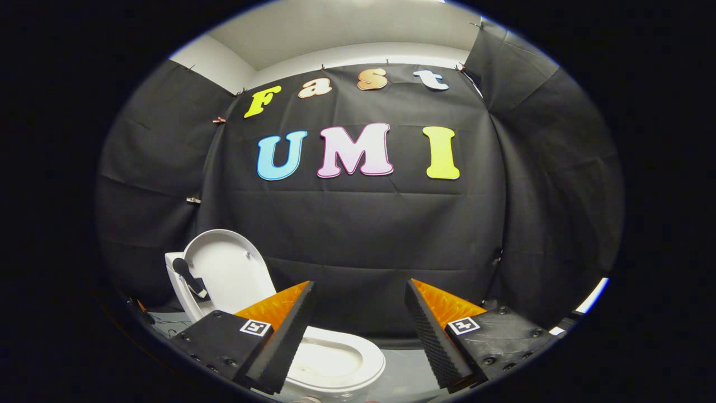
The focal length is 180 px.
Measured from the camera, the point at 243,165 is 100.5 centimetres away.
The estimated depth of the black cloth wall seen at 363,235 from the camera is 79.8 centimetres.
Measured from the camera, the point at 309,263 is 80.9 centimetres away.
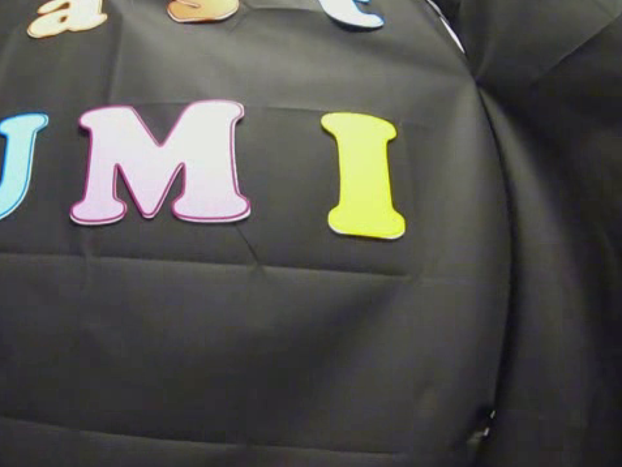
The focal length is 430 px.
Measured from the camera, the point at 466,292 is 86.2 centimetres away.
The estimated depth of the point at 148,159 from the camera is 88.3 centimetres.
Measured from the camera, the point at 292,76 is 100.9 centimetres away.
